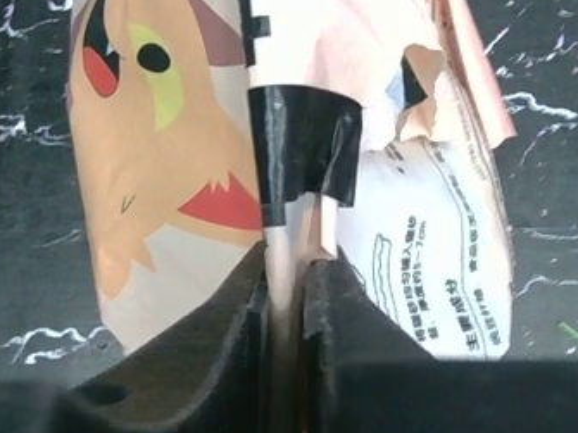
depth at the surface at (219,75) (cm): 16
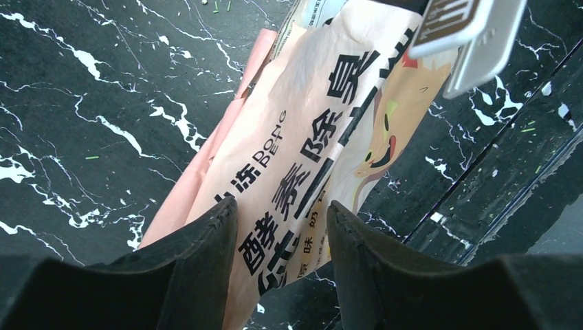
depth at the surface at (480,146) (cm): 30
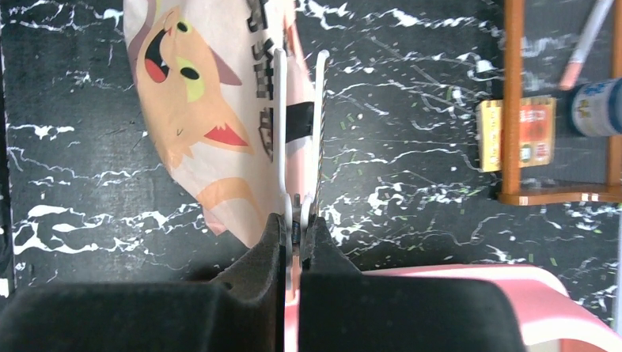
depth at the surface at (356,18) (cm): 34
